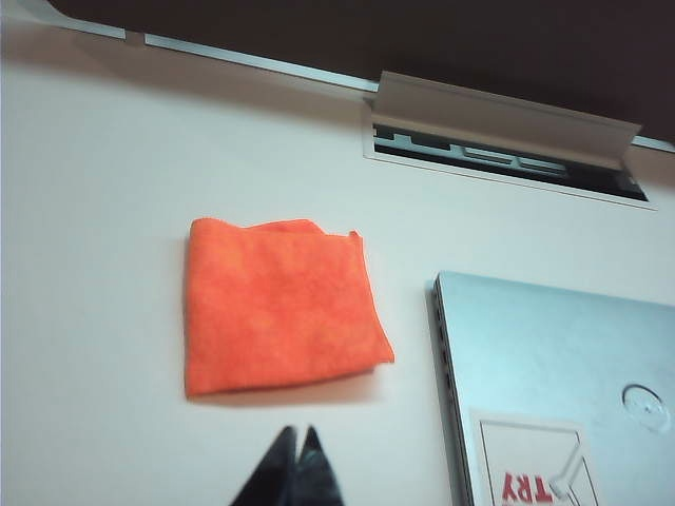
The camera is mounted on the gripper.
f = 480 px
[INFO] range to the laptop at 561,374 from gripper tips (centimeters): 36
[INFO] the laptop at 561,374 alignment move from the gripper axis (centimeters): right by 18 and down by 20
